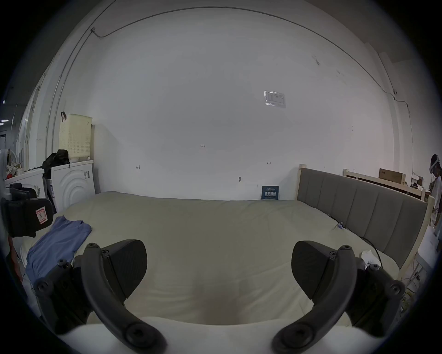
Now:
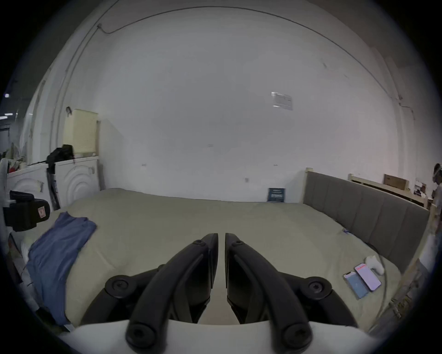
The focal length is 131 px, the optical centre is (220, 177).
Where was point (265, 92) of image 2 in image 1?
[256, 90]
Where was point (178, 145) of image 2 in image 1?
[170, 146]
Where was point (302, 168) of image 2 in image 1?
[295, 165]
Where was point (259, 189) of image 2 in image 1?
[252, 188]
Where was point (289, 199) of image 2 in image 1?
[282, 196]
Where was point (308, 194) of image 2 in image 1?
[301, 191]
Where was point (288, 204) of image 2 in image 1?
[281, 202]
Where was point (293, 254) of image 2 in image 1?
[286, 251]
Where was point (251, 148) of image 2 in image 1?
[243, 147]
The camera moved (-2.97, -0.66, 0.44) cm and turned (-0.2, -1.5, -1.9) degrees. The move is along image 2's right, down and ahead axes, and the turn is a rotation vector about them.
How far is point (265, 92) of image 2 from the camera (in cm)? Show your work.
In image 1: (256, 90)
Lens distortion: too large to triangulate
Depth by eye ≈ 101.4 cm
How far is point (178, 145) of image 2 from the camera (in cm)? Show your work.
In image 1: (170, 146)
Lens distortion: small
Without the rotation = (170, 146) rotated by (0.2, 1.5, 1.9) degrees = (175, 144)
Parallax in x = 175 - 178 = -3 px, too small to triangulate
Depth by eye ≈ 108.6 cm
